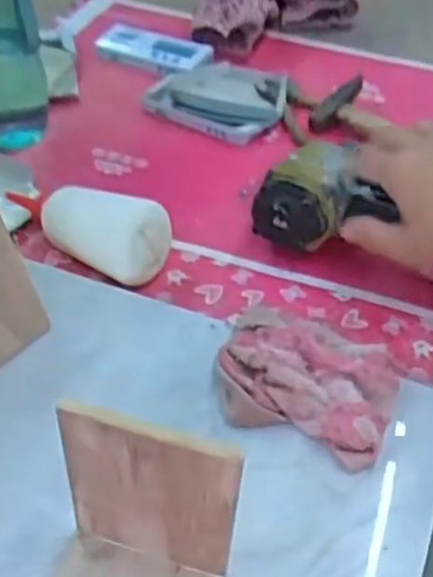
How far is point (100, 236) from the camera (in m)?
0.545
